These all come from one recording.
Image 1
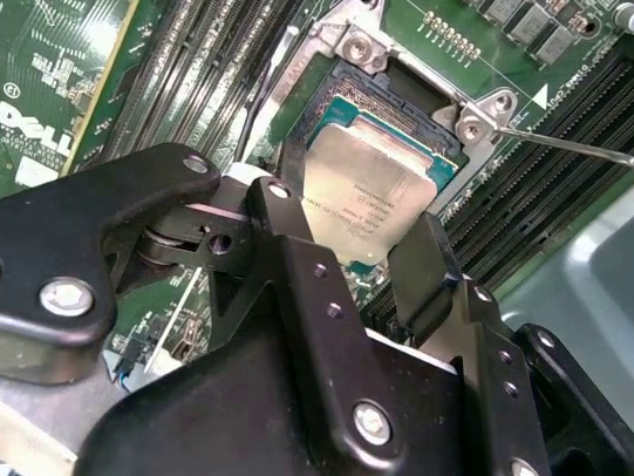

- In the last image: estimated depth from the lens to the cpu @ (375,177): 14.5 centimetres.
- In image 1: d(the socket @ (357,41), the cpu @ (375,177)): 4.1 centimetres.
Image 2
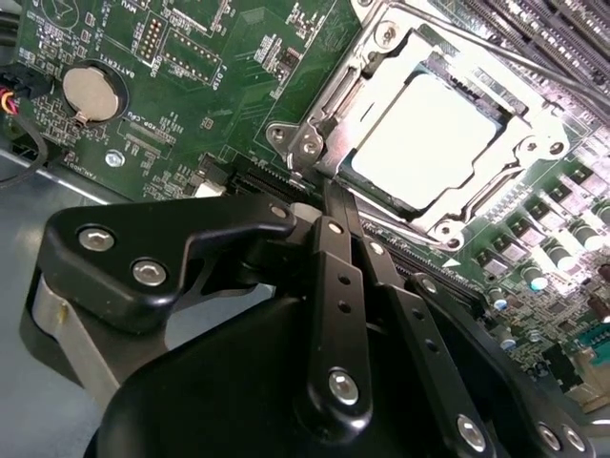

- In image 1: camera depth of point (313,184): 14.7 centimetres.
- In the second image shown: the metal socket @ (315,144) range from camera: 14.5 centimetres.
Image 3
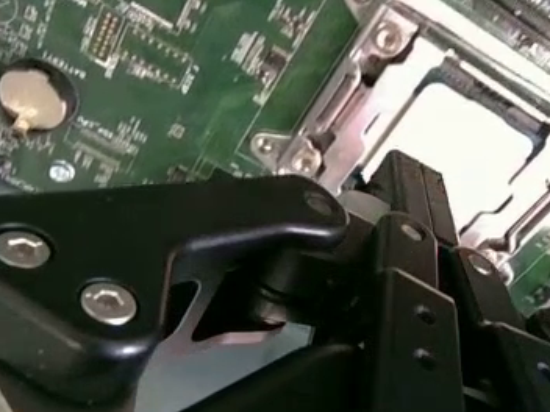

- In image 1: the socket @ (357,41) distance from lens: 13.7 centimetres.
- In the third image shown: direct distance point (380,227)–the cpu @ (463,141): 7.4 centimetres.
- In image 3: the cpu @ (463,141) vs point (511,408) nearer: Point (511,408).
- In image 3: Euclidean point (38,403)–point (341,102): 12.7 centimetres.
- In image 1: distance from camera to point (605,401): 10.3 centimetres.
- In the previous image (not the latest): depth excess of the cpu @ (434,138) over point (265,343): 6.5 centimetres.
